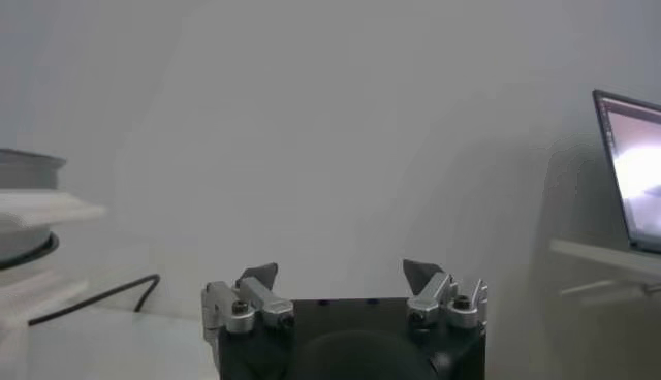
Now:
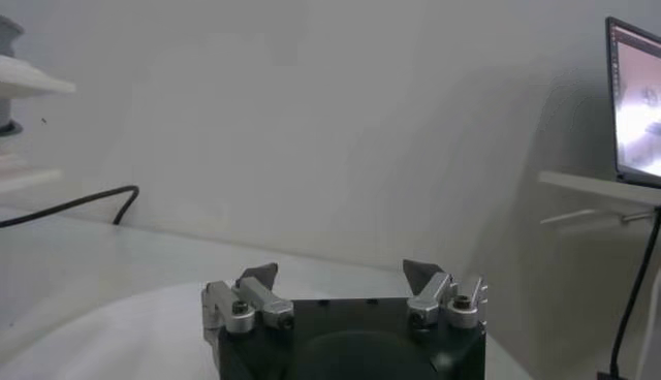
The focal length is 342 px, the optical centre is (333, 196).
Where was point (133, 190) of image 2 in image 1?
[154, 279]
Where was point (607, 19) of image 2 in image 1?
[594, 91]
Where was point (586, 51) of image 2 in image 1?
[581, 119]
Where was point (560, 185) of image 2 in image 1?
[572, 254]
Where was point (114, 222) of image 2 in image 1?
[135, 309]
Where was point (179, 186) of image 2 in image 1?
[197, 271]
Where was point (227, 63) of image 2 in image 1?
[242, 156]
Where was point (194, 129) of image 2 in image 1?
[212, 217]
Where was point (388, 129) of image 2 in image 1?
[395, 206]
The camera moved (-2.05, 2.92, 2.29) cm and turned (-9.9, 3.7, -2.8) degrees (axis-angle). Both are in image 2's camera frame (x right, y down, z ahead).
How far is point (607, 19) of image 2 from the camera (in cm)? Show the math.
Same point in image 1: (594, 91)
Lens distortion: small
Without the rotation = (594, 91) rotated by (9.9, -3.7, 2.8) degrees = (583, 42)
Shift in x = 583 − 607 = -24 px
Pixels from centre = 583 − 333 = 250 px
Depth = (focal length × move right − pixels from centre × move ahead) / shift = (342 × (-2.05) − 250 × 2.29) / (-24) = (-701.1 − 572.5) / (-24) = -1273.6 / (-24) = 53.1 cm
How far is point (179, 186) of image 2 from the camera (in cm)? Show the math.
Same point in image 1: (197, 271)
Lens distortion: small
Without the rotation = (197, 271) rotated by (9.9, -3.7, 2.8) degrees = (172, 205)
Shift in y = 205 − 186 = 19 px
Pixels from centre = 205 − 196 = 9 px
Depth = (focal length × move down − pixels from centre × move ahead) / shift = (342 × 2.92 − 9 × 2.29) / 19 = (998.64 − 20.61) / 19 = 978.03 / 19 = 51.5 cm
